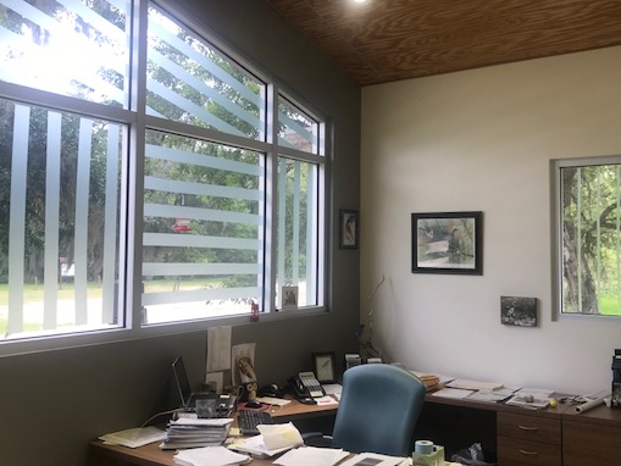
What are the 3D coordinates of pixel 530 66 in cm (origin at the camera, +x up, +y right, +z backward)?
(116, 153, -395)

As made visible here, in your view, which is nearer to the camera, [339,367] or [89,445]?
[89,445]

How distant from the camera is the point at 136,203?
3053mm

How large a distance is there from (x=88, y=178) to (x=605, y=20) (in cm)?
310

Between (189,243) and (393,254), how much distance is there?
1764mm

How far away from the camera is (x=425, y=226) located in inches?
172

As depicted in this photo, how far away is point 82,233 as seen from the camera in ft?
9.49

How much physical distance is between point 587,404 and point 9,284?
312 cm

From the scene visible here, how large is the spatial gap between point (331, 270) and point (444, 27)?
190cm

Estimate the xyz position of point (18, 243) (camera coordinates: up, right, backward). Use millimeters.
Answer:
(-46, -1302, -2644)

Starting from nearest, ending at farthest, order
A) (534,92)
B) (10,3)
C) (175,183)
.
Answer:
(10,3) → (175,183) → (534,92)

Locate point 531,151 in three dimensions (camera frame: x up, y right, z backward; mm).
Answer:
(561, 1527, -3914)

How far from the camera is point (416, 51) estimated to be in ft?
13.3

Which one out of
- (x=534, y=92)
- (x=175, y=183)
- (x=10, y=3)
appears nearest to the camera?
(x=10, y=3)

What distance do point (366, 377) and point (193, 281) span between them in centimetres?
119

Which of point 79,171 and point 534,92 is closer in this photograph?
point 79,171

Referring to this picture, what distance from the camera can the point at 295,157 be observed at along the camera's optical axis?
4145 mm

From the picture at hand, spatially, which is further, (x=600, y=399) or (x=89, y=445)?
(x=600, y=399)

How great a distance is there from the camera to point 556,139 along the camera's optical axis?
3829mm

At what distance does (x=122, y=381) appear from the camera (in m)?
2.91

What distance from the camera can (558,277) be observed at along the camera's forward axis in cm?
384

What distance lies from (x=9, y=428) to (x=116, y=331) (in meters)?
0.65

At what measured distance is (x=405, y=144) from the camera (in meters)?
4.50
